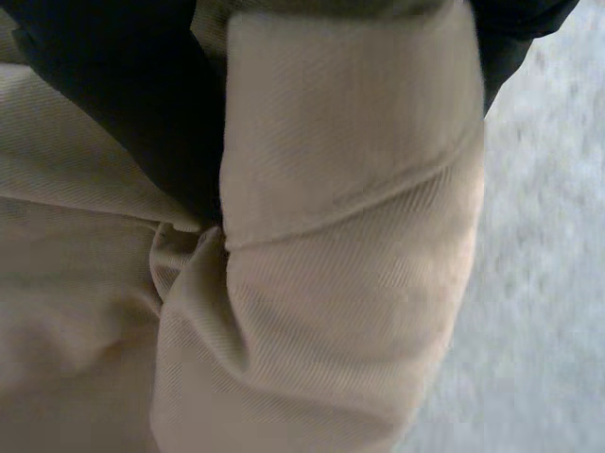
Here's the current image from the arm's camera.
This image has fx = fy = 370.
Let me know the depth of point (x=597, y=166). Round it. 56 centimetres.
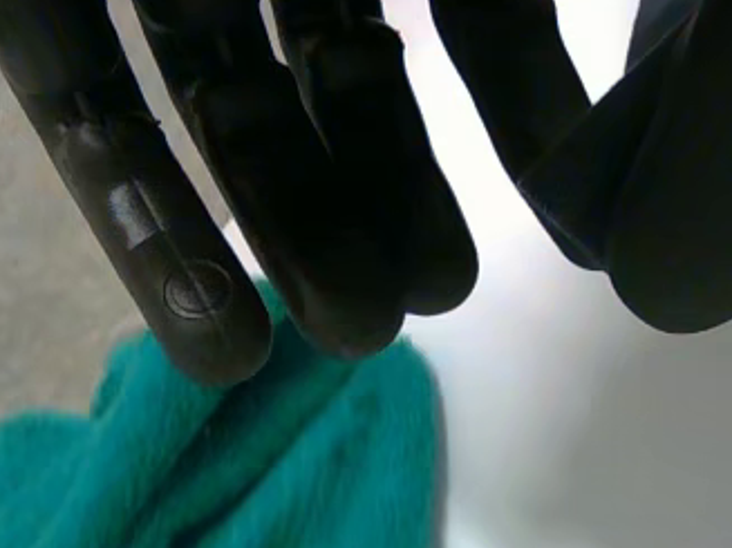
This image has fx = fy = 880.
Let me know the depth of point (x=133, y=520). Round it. 23 centimetres.
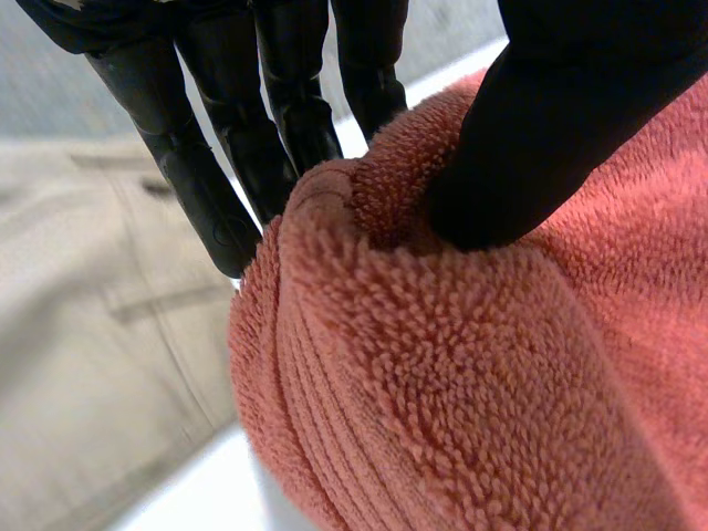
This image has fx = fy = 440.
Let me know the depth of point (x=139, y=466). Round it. 15 centimetres.
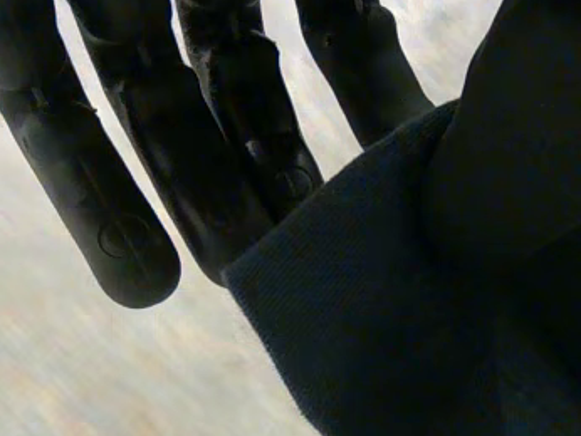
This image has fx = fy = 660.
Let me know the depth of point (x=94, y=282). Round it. 68 centimetres.
